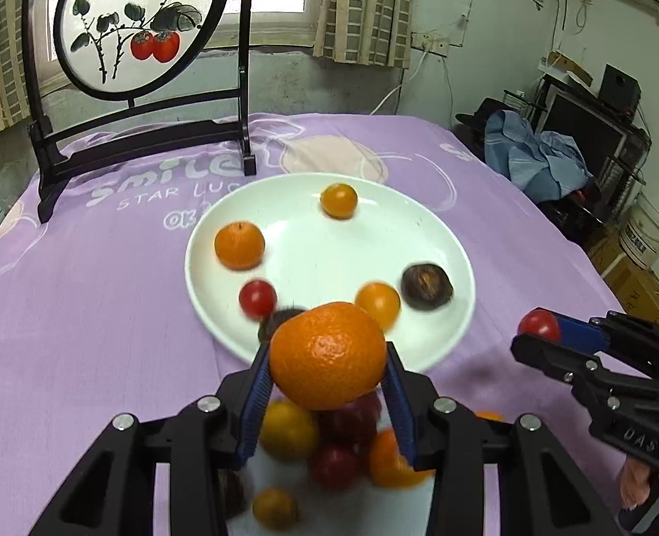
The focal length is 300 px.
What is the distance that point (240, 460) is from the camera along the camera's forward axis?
0.06m

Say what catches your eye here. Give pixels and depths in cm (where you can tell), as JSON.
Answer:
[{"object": "round painted screen", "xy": [133, 29]}, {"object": "red tomato", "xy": [257, 298], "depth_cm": 20.5}, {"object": "white plate", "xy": [442, 237], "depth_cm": 29.3}]

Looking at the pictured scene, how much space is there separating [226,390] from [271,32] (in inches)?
41.53

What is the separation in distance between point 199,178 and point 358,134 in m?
0.28

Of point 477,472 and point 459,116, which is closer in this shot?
point 477,472

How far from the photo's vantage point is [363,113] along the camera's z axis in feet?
3.48

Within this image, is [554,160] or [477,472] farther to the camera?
[554,160]

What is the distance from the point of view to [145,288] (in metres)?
0.23

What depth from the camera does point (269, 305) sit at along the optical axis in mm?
210

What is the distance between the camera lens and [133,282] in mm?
232

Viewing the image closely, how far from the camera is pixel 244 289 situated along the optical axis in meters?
0.21

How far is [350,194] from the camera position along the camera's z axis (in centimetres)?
30.8

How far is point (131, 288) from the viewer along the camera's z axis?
0.743 feet

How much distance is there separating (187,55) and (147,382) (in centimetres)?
36.6

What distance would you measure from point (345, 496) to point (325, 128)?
512 mm

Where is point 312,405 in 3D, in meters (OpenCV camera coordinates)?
(-0.006, 0.050, 0.100)

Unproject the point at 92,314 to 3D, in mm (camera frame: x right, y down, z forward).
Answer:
(-211, 40, 201)

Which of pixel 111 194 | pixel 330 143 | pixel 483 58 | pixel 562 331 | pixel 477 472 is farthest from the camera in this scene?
pixel 483 58
